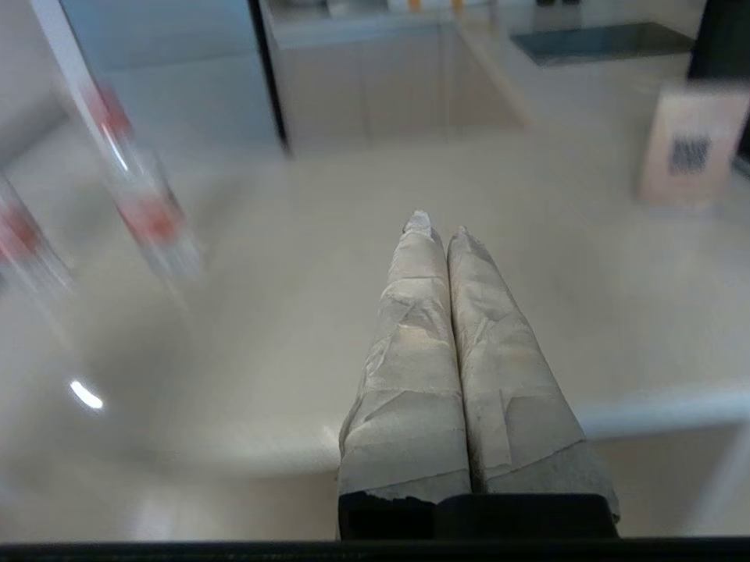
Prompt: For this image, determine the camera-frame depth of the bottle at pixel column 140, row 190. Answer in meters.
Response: About 0.545 meters

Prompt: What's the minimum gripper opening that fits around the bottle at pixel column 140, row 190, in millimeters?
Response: About 58 millimeters

